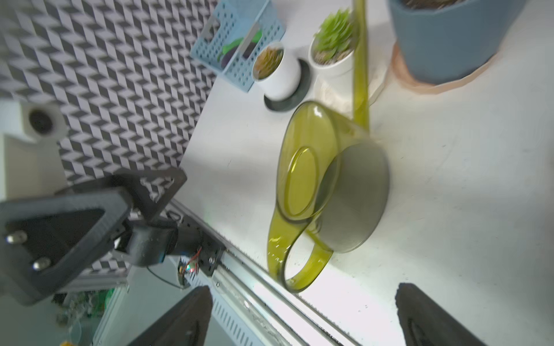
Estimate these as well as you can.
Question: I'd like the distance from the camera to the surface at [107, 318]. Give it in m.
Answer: 0.579m.

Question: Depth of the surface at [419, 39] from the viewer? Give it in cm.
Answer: 21.4cm.

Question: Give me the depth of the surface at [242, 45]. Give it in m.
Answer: 0.482m.

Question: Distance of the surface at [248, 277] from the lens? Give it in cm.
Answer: 33.6cm.

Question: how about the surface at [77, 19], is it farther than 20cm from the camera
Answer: Yes.

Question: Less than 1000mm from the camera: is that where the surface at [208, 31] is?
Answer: Yes.

